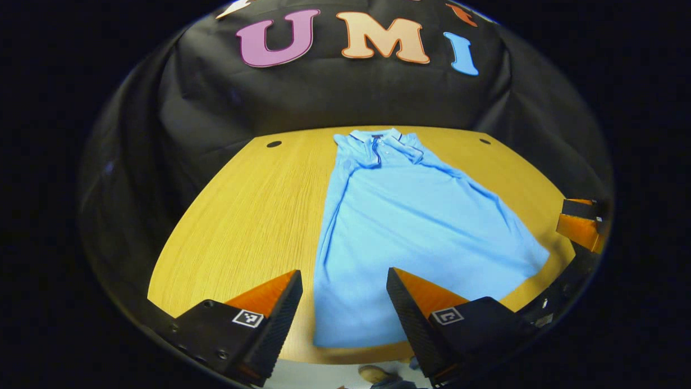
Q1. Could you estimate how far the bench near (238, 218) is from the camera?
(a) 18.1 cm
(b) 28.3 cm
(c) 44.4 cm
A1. b

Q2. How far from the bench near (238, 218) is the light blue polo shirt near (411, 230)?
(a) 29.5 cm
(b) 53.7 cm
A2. a

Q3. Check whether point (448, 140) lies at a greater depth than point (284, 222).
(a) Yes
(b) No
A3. a

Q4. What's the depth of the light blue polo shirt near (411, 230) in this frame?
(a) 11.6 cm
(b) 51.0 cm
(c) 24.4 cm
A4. c

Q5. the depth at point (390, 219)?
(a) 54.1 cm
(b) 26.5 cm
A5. b

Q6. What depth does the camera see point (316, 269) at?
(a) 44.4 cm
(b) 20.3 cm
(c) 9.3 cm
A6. b

